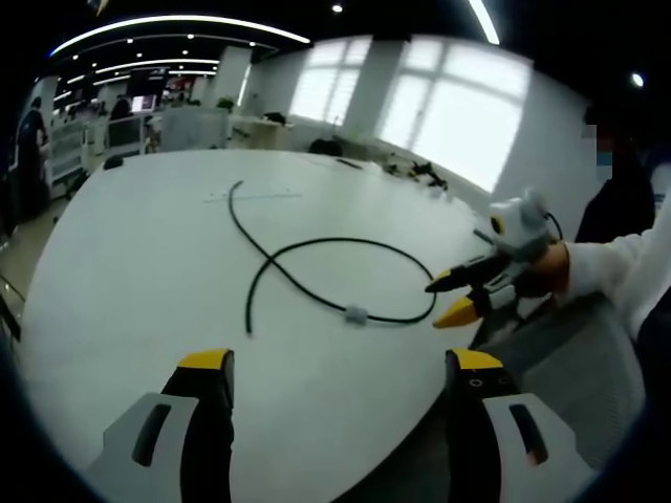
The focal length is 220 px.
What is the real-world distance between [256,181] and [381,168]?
1170 mm

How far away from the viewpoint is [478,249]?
2.403ft

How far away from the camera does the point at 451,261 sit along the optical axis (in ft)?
1.85

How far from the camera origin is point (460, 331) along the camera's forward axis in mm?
335

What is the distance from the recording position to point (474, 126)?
1.74 m

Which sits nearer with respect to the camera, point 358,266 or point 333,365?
point 333,365

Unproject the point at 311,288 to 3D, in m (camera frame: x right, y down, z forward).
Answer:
(-0.041, 0.052, 0.329)

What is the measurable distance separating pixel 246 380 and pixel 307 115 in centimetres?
423.9

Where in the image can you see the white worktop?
(125, 272)

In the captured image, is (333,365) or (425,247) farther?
(425,247)

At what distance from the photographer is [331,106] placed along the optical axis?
3.05 meters

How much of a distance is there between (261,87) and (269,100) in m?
0.79

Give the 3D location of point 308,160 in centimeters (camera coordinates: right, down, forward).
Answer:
(-15.6, -48.1, 107.1)

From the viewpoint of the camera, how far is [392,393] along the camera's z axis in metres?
0.22

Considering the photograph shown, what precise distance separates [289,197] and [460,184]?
2.14 meters

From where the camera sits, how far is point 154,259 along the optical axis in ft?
0.86

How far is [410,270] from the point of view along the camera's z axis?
45.5 cm

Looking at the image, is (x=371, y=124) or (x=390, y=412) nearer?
(x=390, y=412)
